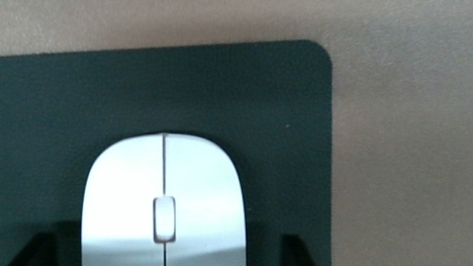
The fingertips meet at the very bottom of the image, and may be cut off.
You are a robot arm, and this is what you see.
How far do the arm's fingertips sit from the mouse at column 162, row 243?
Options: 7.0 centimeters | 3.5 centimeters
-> 3.5 centimeters
